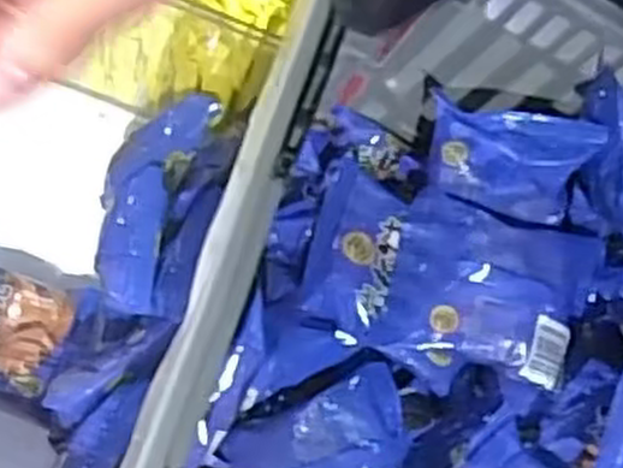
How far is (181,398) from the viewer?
1.118 ft

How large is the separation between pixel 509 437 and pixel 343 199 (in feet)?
0.496

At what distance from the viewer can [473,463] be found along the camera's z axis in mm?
434

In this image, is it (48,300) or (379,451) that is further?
(48,300)

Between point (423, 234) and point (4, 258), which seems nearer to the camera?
point (423, 234)

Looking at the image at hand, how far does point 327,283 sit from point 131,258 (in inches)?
5.64

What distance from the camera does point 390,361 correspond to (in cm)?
49.0

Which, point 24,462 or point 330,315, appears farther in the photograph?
point 24,462

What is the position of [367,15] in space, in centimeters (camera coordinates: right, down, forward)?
(1.7, -6.8, 30.1)

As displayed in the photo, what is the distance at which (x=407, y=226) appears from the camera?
501 millimetres

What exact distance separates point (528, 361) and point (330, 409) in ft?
0.330

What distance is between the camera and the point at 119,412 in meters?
0.539

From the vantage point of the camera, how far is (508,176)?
1.627 feet

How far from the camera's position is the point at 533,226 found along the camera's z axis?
1.652ft

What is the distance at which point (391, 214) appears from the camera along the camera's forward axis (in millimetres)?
509

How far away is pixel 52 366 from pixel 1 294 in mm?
55

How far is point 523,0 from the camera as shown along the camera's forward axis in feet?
1.570

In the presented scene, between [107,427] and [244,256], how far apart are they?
0.214m

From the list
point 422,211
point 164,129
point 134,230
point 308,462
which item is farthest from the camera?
point 164,129

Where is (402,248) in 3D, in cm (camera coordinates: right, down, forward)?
(4.7, 0.7, 49.4)

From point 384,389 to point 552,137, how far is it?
151 mm

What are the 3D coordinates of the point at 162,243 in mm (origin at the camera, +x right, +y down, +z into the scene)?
(-88, 6, 569)

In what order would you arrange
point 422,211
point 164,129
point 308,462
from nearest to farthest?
1. point 308,462
2. point 422,211
3. point 164,129
